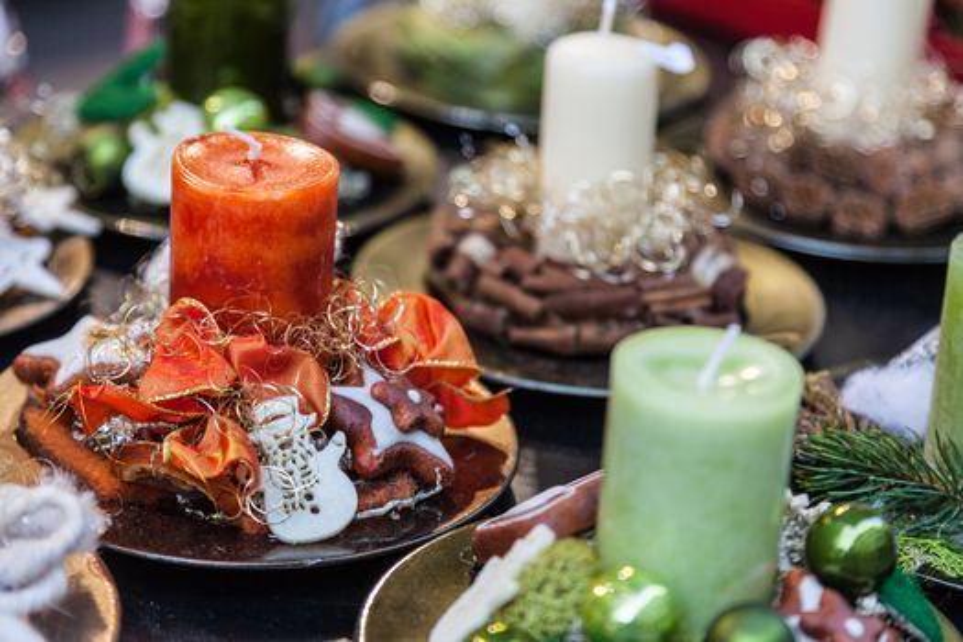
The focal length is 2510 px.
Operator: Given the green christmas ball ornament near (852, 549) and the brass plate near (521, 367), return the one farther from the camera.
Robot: the brass plate
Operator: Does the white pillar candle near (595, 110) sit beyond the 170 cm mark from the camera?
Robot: no
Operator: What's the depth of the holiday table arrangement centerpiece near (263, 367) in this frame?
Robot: 100.2 cm
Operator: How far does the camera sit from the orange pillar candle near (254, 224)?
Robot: 100.1 cm
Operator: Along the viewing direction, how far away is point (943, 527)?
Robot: 99.6 cm
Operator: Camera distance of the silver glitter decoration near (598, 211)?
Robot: 119.2 cm
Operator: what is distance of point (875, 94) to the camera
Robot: 135.0 cm
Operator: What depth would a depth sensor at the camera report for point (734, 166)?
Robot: 137.9 cm
